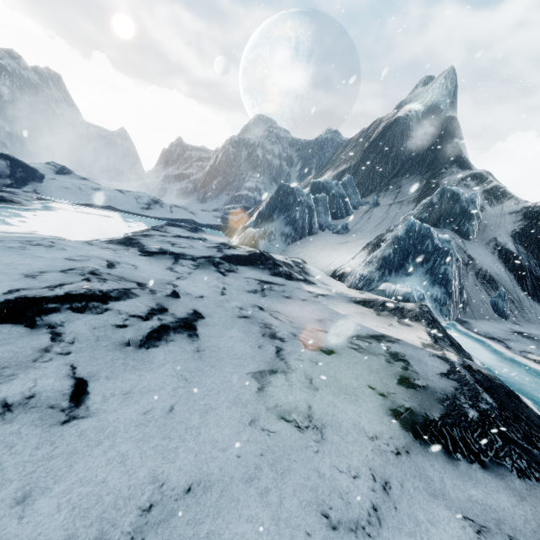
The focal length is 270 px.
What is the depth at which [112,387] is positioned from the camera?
462cm

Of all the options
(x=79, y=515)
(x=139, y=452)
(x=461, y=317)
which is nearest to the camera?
(x=79, y=515)

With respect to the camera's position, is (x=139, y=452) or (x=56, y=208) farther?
(x=56, y=208)

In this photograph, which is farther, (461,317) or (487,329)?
(461,317)

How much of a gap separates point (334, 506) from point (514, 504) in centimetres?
333

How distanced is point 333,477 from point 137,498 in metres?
2.64

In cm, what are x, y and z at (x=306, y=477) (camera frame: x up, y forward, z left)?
(-299, 388, -53)

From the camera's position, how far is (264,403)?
5.13 metres

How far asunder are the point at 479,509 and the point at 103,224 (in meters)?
28.9

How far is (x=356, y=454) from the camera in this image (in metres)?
4.48

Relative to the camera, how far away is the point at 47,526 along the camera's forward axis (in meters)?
2.71

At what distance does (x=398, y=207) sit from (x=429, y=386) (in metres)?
31.3

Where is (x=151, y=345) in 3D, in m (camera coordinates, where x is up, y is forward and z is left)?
(-1.70, 6.08, 2.67)

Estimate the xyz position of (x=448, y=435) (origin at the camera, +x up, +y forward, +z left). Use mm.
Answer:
(-3279, 5340, -3529)

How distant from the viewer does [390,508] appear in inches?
148

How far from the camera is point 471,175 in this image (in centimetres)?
3266

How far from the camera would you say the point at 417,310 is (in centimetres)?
1220

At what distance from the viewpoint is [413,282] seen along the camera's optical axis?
18.0 m

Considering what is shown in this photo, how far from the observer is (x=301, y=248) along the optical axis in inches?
1010

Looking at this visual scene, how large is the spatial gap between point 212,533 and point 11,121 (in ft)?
302

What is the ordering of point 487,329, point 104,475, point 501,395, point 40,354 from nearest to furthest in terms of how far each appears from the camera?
point 104,475
point 40,354
point 501,395
point 487,329

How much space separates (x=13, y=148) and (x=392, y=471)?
289 ft

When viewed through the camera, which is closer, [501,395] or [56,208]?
[501,395]
